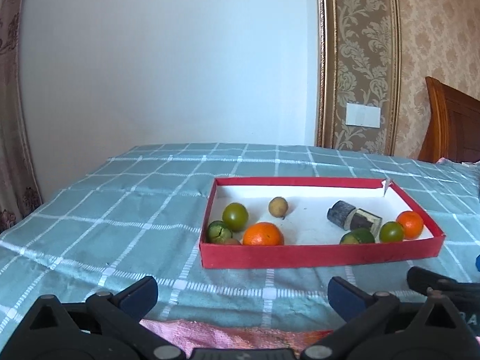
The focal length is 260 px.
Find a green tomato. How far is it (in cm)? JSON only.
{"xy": [235, 217], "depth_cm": 32.3}
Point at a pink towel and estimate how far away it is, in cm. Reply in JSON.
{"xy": [236, 334], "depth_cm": 18.4}
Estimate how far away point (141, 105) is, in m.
0.858
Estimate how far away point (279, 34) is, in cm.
80.2
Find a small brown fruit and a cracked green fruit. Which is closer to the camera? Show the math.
Small brown fruit: pixel (277, 207), depth ≈ 35.2 cm
Cracked green fruit: pixel (219, 232), depth ≈ 29.2 cm
Comparison: 29.2 < 35.2
Answer: cracked green fruit
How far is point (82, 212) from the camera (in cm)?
38.7
